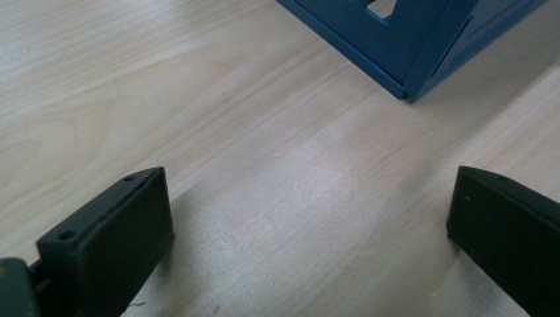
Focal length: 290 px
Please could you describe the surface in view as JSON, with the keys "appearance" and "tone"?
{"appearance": "wood grain", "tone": "light"}
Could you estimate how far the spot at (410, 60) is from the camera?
4.2 inches
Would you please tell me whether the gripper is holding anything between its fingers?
No, it isn't.
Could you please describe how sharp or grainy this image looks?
The image looks a little soft and grainy.
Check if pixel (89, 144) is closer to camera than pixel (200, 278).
nope
